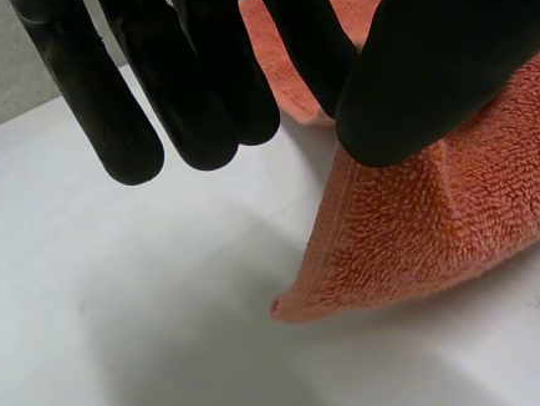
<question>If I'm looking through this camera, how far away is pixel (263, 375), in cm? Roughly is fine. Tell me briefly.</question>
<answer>Pixel (263, 375) appears at a camera distance of 18 centimeters.</answer>
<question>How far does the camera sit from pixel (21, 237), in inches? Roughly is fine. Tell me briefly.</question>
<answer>The distance between the lens and pixel (21, 237) is 12 inches.</answer>
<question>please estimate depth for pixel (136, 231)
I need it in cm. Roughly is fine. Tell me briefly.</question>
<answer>The camera sees pixel (136, 231) at a depth of 27 centimeters.</answer>
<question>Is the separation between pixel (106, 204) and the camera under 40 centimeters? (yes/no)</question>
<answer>Yes.</answer>
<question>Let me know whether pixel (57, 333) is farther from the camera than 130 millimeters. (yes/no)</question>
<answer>Yes.</answer>
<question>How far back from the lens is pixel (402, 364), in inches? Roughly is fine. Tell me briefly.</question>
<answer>Pixel (402, 364) sits 7 inches from the camera.</answer>
